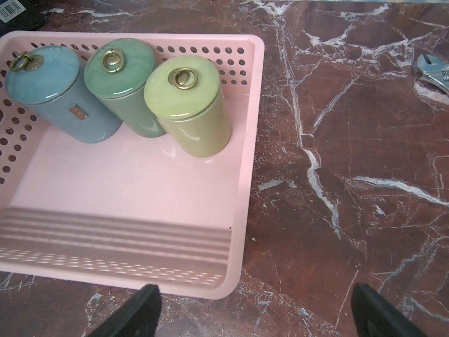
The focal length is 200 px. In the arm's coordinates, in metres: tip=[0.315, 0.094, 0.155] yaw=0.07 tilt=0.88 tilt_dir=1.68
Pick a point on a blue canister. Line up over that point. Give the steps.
Blue canister: at (43, 83)
Going straight down, the gripper lands at: (260, 282)
Gap right in the picture ≈ -0.233 m
Gap up in the picture ≈ 0.180 m
Picture right, in the arm's axes = (cos(yaw), sin(yaw)) = (cos(0.07), sin(0.07)) = (0.998, 0.070)
Picture up, in the arm's axes = (-sin(yaw), cos(yaw)) = (-0.070, 0.998)
Move = gap right * picture right + gap up * picture up = -0.233 * (0.998, 0.070) + 0.180 * (-0.070, 0.998) = (-0.245, 0.163) m
Goal = tip + move = (0.315, 0.094) + (-0.245, 0.163) = (0.070, 0.257) m
Length of the move = sqrt((-0.245)^2 + 0.163^2) = 0.294 m
Lined up before the move (within 0.02 m)? 0.294 >= 0.02, so no
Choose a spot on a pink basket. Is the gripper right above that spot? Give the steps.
Pink basket: at (120, 212)
Going straight down, the gripper lands at: (260, 282)
Gap right in the picture ≈ -0.180 m
Gap up in the picture ≈ 0.074 m
Picture right, in the arm's axes = (cos(yaw), sin(yaw)) = (cos(0.07), sin(0.07)) = (0.998, 0.070)
Picture up, in the arm's axes = (-sin(yaw), cos(yaw)) = (-0.070, 0.998)
Move = gap right * picture right + gap up * picture up = -0.180 * (0.998, 0.070) + 0.074 * (-0.070, 0.998) = (-0.185, 0.061) m
Goal = tip + move = (0.315, 0.094) + (-0.185, 0.061) = (0.130, 0.155) m
Length of the move = sqrt((-0.185)^2 + 0.061^2) = 0.195 m
Lined up (within 0.02 m)? 0.195 >= 0.02, so no
